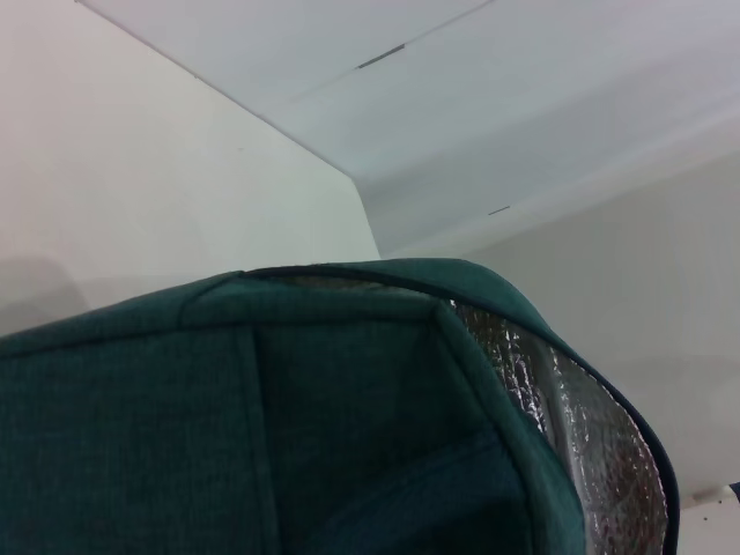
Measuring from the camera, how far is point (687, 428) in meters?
1.365

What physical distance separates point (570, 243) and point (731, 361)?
36.8 cm

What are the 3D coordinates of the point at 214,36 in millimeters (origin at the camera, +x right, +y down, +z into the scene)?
(-100, -165, 479)

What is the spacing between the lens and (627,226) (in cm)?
138.7

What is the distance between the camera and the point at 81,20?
0.401m

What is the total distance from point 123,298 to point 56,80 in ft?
0.386

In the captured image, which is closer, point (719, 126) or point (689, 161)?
point (719, 126)

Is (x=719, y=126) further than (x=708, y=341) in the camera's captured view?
No

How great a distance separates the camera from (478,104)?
28.80 inches

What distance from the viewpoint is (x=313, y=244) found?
63.1cm

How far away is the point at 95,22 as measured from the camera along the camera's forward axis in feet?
1.361

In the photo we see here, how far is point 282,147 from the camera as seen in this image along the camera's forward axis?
64.8 centimetres

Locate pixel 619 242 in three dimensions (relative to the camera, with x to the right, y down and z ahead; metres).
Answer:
(0.504, -0.076, 1.391)

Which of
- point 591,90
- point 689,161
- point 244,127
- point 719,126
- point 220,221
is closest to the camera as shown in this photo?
point 220,221

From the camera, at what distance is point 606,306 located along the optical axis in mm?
1399

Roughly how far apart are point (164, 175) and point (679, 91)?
71.5 cm

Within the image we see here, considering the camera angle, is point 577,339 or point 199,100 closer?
point 199,100

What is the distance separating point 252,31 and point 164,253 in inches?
7.42

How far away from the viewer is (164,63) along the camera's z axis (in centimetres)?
48.3

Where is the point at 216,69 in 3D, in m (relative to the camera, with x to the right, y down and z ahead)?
(-0.107, -0.155, 0.519)

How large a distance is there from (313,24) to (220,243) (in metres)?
0.172

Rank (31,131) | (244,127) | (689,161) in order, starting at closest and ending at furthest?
(31,131), (244,127), (689,161)

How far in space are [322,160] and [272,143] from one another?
0.128 meters
